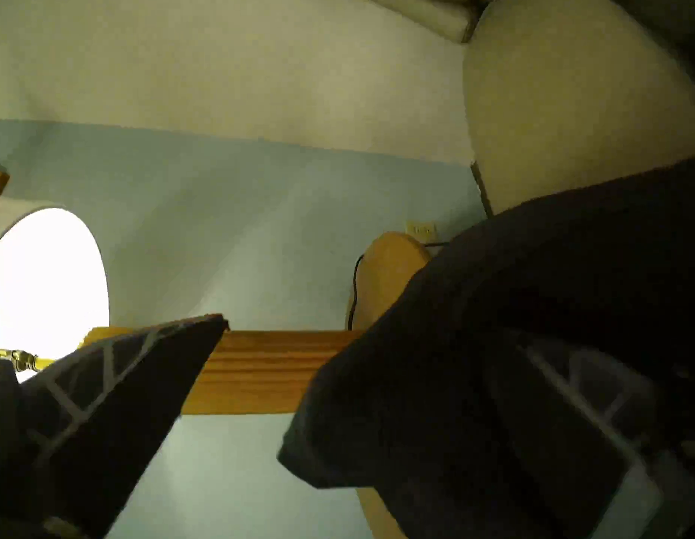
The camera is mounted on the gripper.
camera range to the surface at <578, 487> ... 6.4 cm.
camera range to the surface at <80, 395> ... 6.7 cm.
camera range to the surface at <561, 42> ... 22.3 cm.
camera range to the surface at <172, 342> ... 8.9 cm.
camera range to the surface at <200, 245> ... 99.2 cm.
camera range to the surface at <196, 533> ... 70.7 cm.
